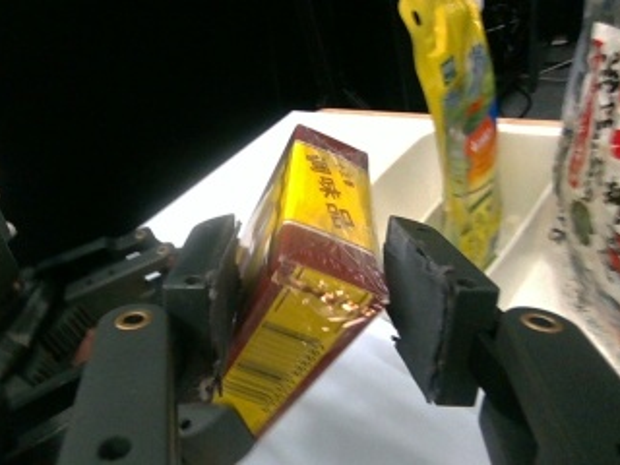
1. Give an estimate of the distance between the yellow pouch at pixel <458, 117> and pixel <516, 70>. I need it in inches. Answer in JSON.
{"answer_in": 69.5}
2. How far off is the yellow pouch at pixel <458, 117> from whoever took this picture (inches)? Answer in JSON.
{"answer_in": 8.7}
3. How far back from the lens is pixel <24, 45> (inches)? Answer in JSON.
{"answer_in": 35.8}
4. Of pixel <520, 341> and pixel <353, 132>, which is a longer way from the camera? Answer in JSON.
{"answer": "pixel <353, 132>"}
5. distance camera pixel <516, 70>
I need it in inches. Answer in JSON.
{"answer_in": 67.9}
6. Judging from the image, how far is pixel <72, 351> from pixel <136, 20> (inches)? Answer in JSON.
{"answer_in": 46.6}
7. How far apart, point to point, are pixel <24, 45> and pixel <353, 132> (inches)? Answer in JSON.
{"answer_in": 33.2}
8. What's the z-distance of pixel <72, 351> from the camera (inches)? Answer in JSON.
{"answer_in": 6.4}
